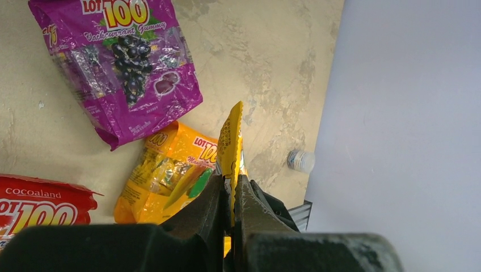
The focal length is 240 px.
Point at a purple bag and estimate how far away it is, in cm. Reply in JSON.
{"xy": [115, 39], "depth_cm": 25.8}
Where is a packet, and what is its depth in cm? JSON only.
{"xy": [172, 171], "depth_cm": 32.8}
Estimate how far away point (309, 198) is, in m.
0.832
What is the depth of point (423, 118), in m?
0.631
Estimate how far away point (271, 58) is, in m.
0.535
